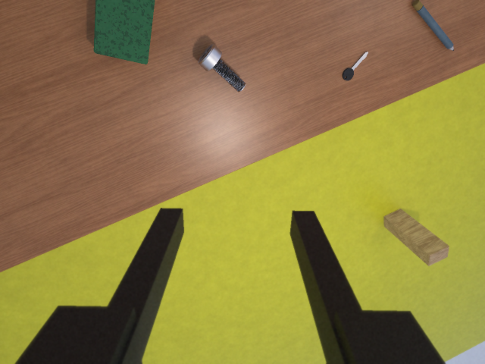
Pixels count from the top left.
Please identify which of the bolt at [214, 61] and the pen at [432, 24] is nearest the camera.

bolt

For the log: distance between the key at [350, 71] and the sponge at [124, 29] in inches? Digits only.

12.7

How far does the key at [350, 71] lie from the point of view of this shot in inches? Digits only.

18.0

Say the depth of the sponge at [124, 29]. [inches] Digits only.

12.9

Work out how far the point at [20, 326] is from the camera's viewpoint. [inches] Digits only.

61.5

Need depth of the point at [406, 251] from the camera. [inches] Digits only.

90.1

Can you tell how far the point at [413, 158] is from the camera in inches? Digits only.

71.3

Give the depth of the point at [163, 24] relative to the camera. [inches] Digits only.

14.1

